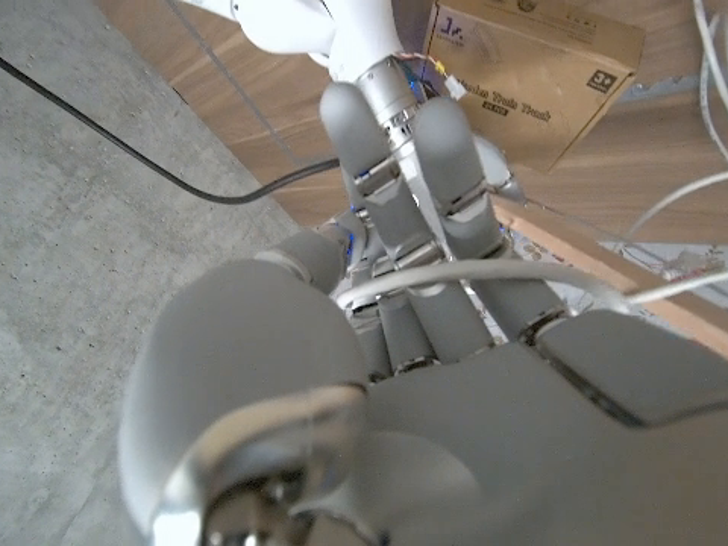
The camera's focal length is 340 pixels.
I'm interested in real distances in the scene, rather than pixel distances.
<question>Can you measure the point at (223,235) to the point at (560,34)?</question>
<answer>That's roughly 85.4 cm.</answer>
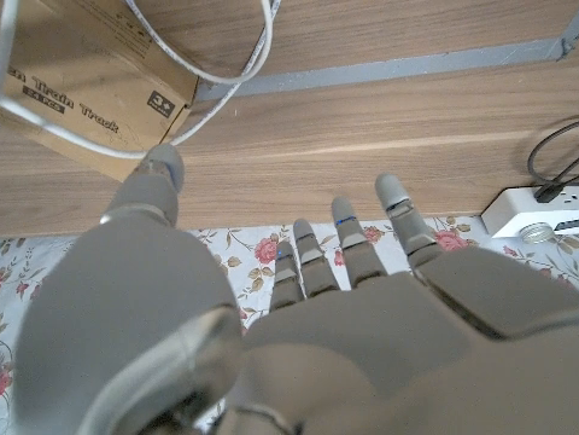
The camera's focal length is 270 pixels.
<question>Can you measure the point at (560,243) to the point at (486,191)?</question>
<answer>That's roughly 14.8 cm.</answer>
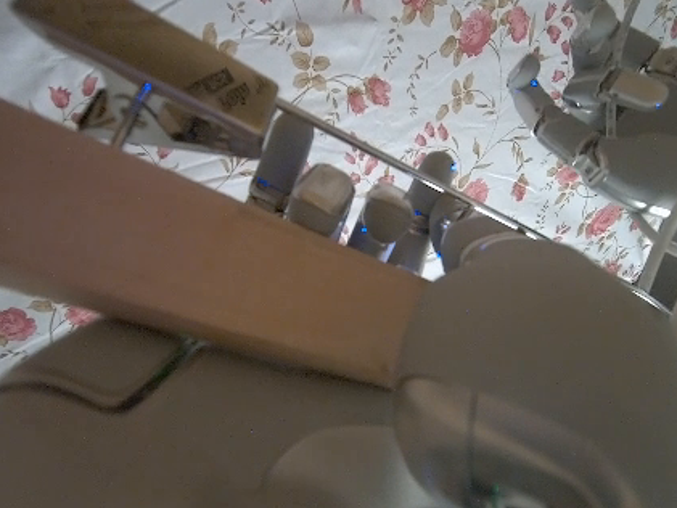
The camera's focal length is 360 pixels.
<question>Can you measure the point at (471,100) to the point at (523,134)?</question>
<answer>That's roughly 12.4 cm.</answer>
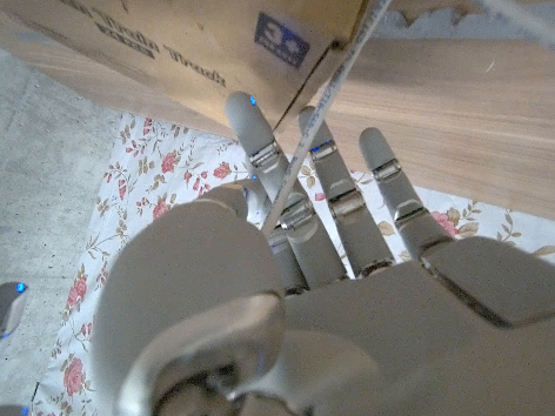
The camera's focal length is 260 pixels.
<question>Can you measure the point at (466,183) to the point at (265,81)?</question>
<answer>That's roughly 27.7 cm.</answer>
